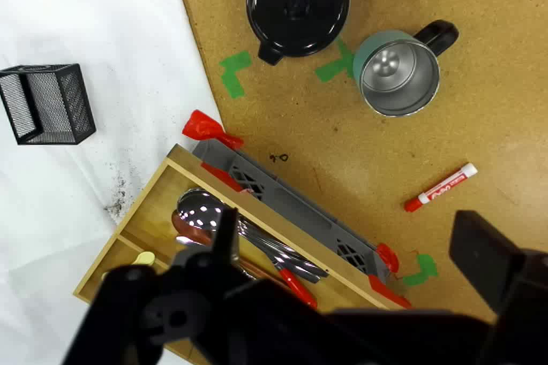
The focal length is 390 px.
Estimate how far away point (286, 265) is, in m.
0.59
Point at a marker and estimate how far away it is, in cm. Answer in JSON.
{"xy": [468, 170], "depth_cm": 59.0}
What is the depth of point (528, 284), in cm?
9.7
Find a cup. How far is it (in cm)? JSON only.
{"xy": [396, 75], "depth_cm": 54.4}
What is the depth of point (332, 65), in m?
0.56
